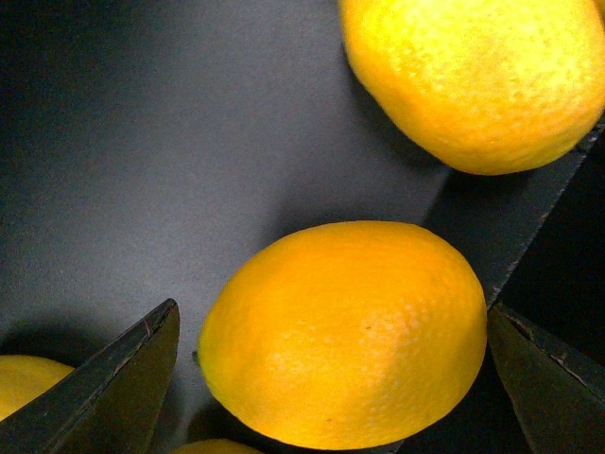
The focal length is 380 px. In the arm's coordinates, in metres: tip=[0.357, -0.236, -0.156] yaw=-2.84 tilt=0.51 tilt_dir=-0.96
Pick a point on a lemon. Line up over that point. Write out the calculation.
Lemon: pixel (346, 332)
Spot straight below the gripper: (332, 316)
Offset right in the image ≈ 0.004 m
Offset up in the image ≈ 0.000 m
Image right, in the arm's axes = (cos(yaw), sin(yaw)) = (cos(-2.84), sin(-2.84)) = (-0.955, -0.297)
Image up, in the arm's axes = (-sin(yaw), cos(yaw)) = (0.297, -0.955)
Move = offset right × image right + offset up × image up = 0.004 × (-0.955, -0.297) + 0.000 × (0.297, -0.955) = (-0.004, -0.001) m
Target = tip + move = (0.357, -0.236) + (-0.004, -0.001) = (0.353, -0.237) m
Length of the move = √((-0.004)² + (-0.001)²) = 0.004 m
Lined up before the move (within 0.02 m)? 0.004 < 0.02, so yes
